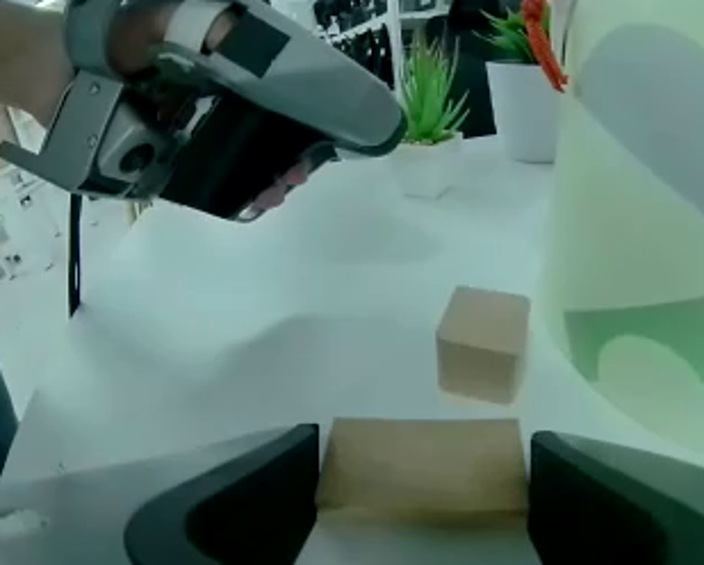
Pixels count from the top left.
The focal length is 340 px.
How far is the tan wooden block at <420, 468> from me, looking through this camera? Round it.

3in

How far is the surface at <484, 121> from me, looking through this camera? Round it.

45in

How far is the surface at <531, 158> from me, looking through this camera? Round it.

12in

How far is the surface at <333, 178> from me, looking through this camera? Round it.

13in

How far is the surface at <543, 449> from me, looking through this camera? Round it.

3in

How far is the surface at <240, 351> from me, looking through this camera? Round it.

7in

